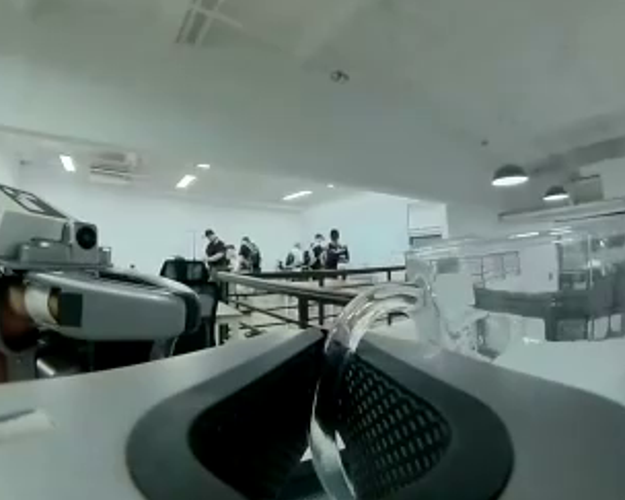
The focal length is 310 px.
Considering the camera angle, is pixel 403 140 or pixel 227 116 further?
pixel 403 140

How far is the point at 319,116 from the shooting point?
365.5 cm

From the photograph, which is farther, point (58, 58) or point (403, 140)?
point (403, 140)

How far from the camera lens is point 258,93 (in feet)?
10.606

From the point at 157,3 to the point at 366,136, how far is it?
3.049 meters

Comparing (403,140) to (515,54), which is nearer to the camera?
(515,54)

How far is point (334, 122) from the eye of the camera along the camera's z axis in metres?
3.780

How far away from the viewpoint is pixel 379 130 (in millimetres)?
4132

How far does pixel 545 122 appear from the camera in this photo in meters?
4.338

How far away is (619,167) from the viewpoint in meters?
4.341

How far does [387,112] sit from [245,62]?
2.166 meters

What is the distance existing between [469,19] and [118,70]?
3731mm

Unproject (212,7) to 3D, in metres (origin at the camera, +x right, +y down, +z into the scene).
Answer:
(-0.983, -2.187, 2.261)

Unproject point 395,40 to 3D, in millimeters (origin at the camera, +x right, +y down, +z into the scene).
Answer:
(928, -2328, 2879)

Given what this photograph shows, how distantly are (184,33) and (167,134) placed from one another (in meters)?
1.074

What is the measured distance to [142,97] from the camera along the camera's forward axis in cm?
267.8

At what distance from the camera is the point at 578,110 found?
3838 mm
